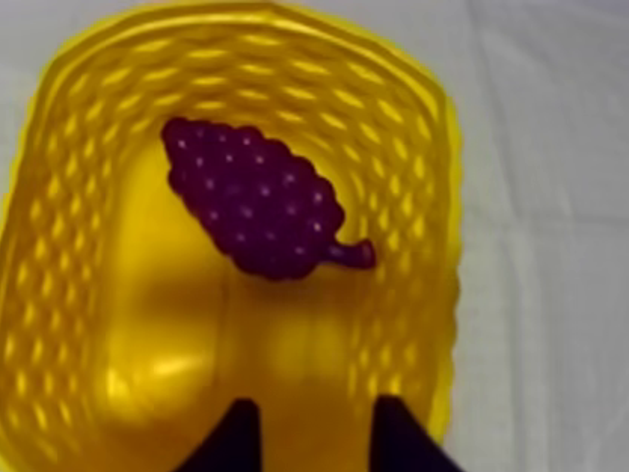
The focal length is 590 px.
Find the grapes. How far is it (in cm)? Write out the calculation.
Pixel: (252, 196)
Endpoints: (211, 239), (309, 163)
Size in the image = √((309 − 211)² + (239 − 163)²) = 124 px
Physical size ≈ 6.4 cm
Depth = focal length × physical size ÷ size in the image = 590 × 6.4 ÷ 124 = 30.5 cm
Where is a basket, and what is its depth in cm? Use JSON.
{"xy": [58, 302], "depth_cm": 24.5}
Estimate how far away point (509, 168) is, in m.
0.36
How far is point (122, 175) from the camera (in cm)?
29.7
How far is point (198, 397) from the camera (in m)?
0.30
